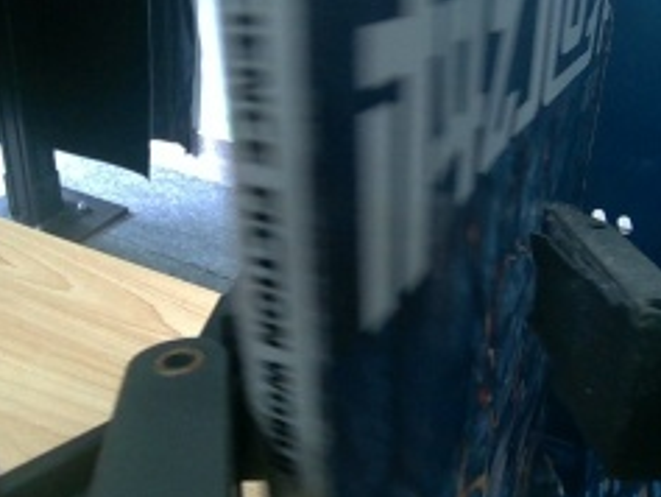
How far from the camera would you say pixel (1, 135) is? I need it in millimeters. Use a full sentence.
The camera sees pixel (1, 135) at a depth of 1426mm.
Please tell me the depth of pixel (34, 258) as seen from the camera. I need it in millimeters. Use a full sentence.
Along the camera's viewing axis, pixel (34, 258) is 416mm out.
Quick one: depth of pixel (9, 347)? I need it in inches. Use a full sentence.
The distance between the lens and pixel (9, 347) is 13.6in.
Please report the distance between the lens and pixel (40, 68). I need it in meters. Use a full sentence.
Measured from the camera, pixel (40, 68) is 1.410m away.
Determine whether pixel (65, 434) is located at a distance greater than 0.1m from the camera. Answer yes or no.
yes
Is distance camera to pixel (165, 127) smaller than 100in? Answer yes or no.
yes
